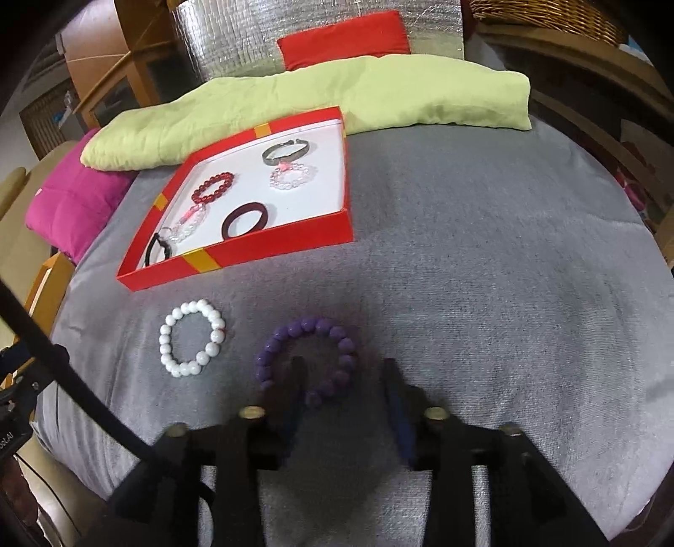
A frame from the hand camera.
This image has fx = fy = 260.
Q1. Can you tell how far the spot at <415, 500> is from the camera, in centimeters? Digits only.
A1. 9.5

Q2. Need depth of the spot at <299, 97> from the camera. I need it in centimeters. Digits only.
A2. 30.5

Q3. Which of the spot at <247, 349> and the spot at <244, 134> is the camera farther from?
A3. spot at <244, 134>

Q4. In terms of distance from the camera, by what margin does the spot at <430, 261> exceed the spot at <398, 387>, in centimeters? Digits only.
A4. 7.6

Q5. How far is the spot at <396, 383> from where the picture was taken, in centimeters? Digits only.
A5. 9.5

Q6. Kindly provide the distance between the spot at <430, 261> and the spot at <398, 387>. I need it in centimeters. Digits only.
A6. 10.4

